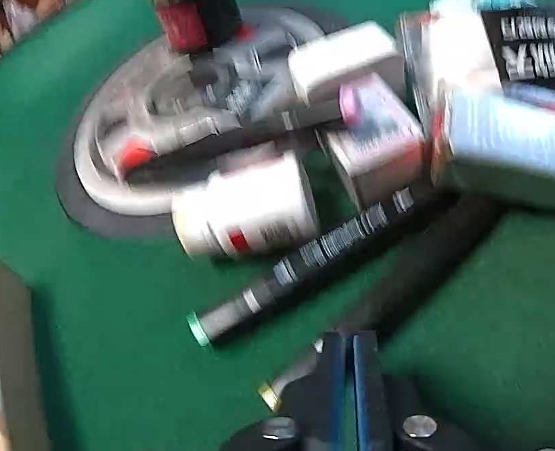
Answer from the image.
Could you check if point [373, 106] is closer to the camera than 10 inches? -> yes
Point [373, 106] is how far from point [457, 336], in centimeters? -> 10.4 centimeters
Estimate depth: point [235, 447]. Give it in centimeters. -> 7.2 centimeters
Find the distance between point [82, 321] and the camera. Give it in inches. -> 8.1 inches
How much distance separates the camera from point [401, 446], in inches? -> 2.8 inches
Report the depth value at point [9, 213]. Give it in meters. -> 0.283 meters
